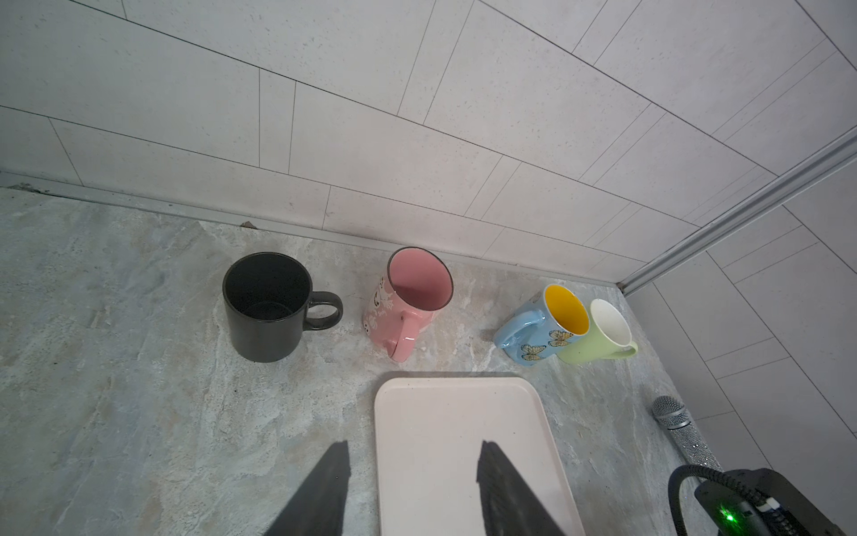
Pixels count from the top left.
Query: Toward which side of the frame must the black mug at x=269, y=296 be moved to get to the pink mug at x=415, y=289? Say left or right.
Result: right
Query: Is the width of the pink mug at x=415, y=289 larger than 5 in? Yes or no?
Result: no
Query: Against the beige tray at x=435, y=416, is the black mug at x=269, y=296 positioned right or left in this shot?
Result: left
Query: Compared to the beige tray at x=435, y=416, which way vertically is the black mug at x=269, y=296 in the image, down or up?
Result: up
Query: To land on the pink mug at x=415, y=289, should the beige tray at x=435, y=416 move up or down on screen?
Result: up
